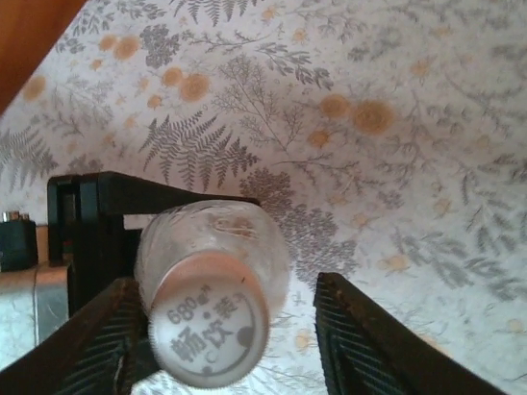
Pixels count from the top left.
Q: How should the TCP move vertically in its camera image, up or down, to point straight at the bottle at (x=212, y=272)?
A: Up.
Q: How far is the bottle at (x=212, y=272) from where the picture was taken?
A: ~8.8 cm.
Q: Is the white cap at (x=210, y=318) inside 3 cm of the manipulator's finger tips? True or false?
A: True.
